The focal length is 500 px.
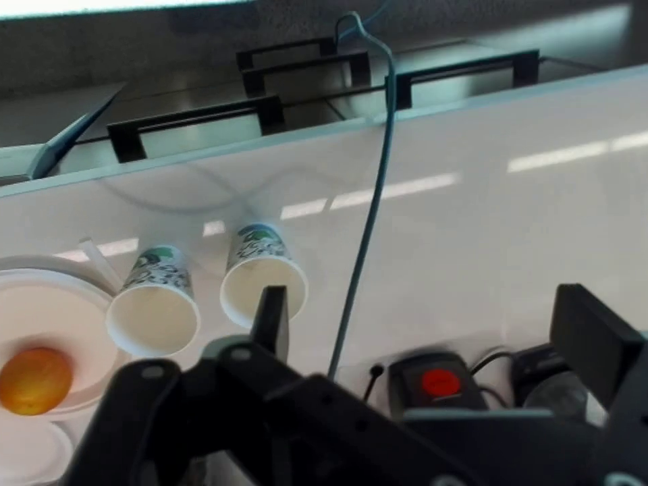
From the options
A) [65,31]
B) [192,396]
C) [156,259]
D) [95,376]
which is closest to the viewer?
[192,396]

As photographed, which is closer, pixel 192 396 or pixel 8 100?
pixel 192 396

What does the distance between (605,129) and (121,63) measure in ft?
3.685

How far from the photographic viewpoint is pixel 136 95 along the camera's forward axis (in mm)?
987

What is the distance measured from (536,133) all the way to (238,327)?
0.439m

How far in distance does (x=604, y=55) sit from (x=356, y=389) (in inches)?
23.12

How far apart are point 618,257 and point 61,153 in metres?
0.776

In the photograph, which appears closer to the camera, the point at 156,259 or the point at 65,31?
the point at 156,259

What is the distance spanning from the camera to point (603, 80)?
0.578m

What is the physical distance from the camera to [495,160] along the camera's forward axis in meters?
0.596

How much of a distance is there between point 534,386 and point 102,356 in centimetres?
62.9

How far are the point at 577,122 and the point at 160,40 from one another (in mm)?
1035

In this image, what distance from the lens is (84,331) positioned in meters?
0.601

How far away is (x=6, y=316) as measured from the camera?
57.3cm

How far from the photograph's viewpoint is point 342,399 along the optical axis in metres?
0.092

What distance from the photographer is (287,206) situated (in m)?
0.573

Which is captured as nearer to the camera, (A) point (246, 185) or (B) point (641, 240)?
(A) point (246, 185)

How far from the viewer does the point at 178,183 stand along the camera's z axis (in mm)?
539

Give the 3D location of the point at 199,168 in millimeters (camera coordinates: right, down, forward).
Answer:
(-134, -80, 536)

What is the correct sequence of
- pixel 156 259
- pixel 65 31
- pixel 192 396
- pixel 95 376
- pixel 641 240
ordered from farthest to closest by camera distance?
pixel 65 31 > pixel 641 240 > pixel 95 376 > pixel 156 259 > pixel 192 396

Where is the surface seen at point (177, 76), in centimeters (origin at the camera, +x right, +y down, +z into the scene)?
(-38.1, -43.2, 129.3)

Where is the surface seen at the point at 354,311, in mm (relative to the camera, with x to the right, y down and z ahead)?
(40, 92, 663)

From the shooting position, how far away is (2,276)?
21.30 inches
